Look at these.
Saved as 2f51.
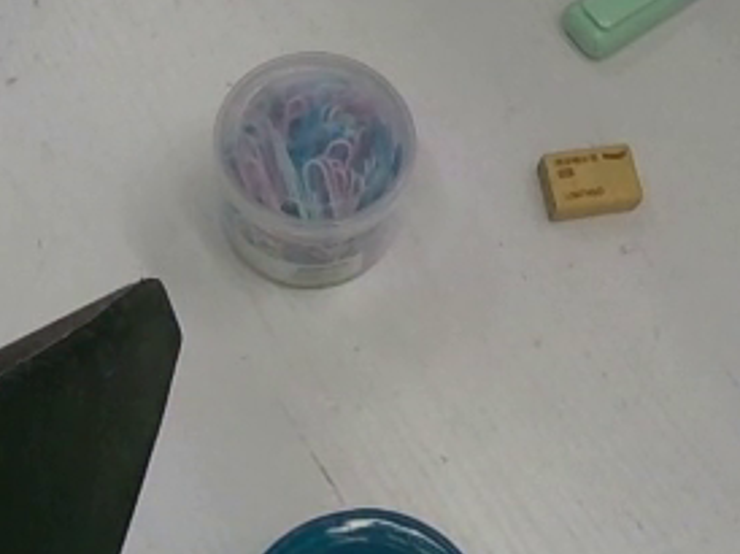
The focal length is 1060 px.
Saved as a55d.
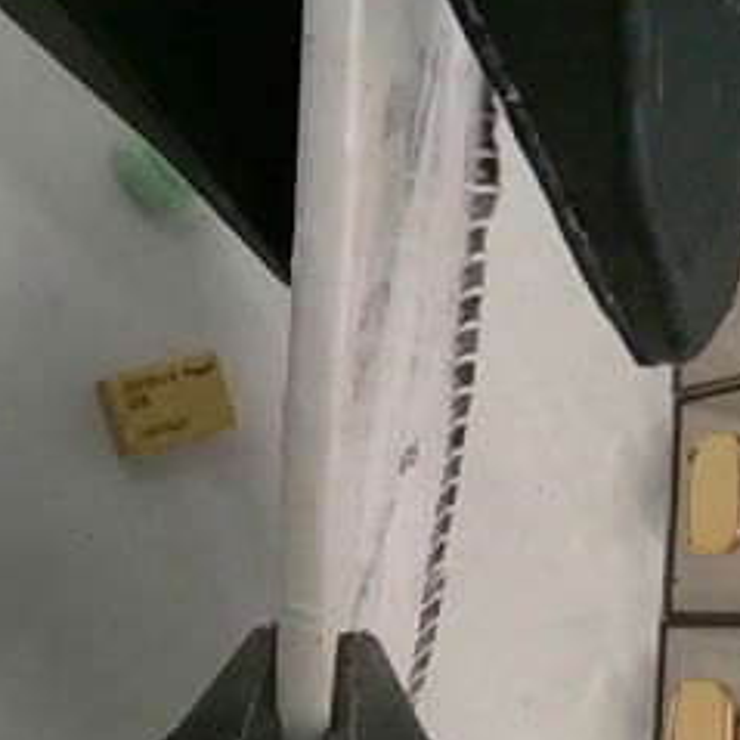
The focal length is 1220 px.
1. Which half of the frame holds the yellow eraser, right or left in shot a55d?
left
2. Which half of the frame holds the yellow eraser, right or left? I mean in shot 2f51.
right
